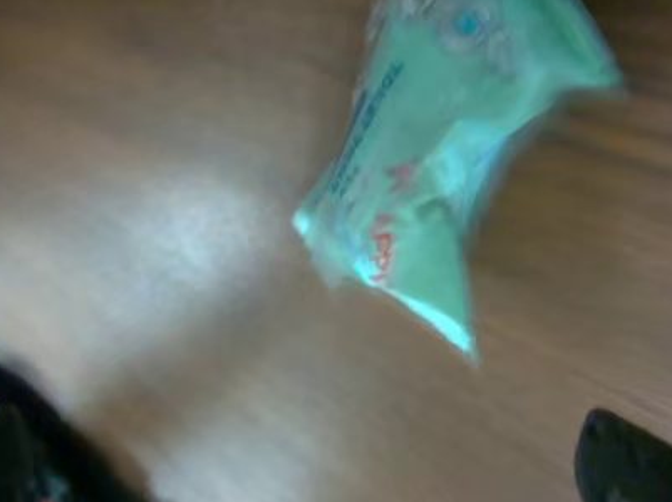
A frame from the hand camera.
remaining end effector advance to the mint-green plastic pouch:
0.064m
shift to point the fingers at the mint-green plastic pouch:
right by 0.045m and up by 0.060m
